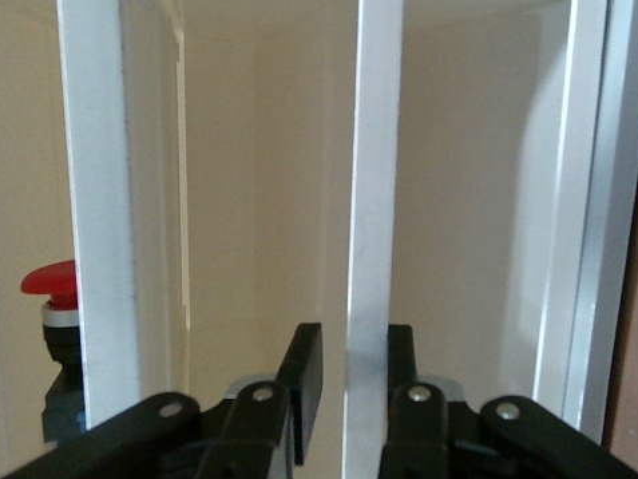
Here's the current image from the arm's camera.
**Question:** L/R offset to the red-capped switch at (48,282) from the tips?
**Answer:** left 96 mm

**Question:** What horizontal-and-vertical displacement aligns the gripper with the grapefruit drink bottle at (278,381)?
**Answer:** grapefruit drink bottle not found

